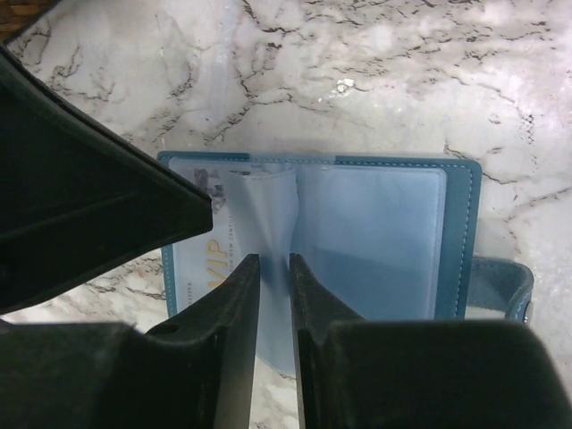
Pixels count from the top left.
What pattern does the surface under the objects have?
It has a marble-like pattern of grey and brownish veins on a pale background.
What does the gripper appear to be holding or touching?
A thin, pale bluish-white sheet or flap
Estimate the distance from the camera to pixel (492,66).
I'd say 130 mm.
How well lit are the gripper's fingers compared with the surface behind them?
The fingers are dark; the surface is brighter
